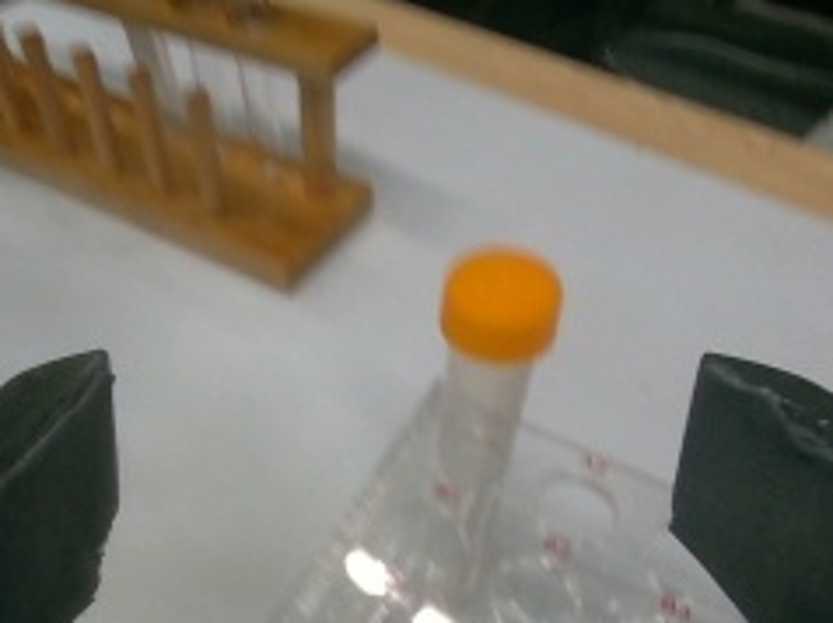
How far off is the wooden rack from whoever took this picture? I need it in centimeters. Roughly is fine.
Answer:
32 cm.
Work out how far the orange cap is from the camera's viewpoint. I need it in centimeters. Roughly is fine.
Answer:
13 cm.
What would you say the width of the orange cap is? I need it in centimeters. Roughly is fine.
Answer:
2 cm.
